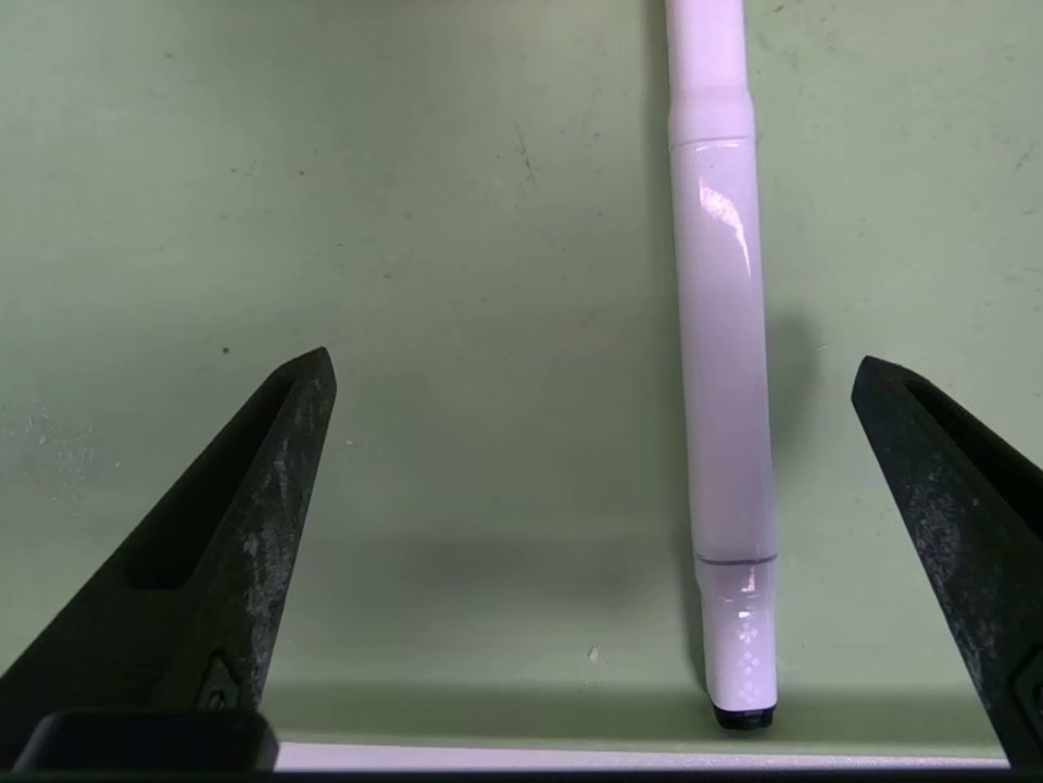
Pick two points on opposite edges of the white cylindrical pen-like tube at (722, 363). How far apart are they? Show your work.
Physical span: about 1.6 cm
Endpoints: (682, 365), (765, 361)
Span in pixels = sqrt((765 - 682)^2 + (365 - 361)^2) = 83 px
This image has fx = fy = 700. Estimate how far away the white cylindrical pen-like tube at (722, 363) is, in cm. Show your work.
Depth = focal length * physical span / span in pixels = 700 * 1.6 / 83 = 13.5 cm
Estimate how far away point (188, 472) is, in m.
0.09
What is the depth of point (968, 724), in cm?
15.0
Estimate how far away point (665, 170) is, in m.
0.14
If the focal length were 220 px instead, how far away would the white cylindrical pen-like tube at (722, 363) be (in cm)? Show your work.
Depth = focal length * physical span / span in pixels = 220 * 1.6 / 83 = 4.2 cm
